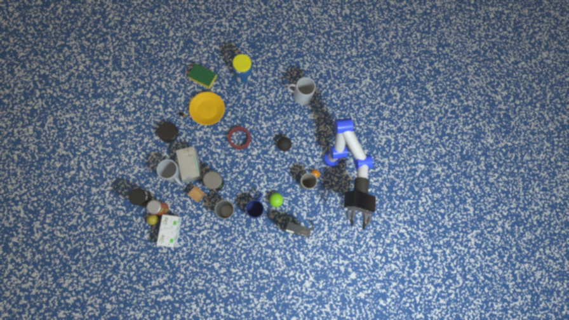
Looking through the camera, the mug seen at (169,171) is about 1.5 meters away.
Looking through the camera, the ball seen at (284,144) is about 1.5 meters away.
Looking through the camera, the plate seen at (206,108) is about 1.5 meters away.
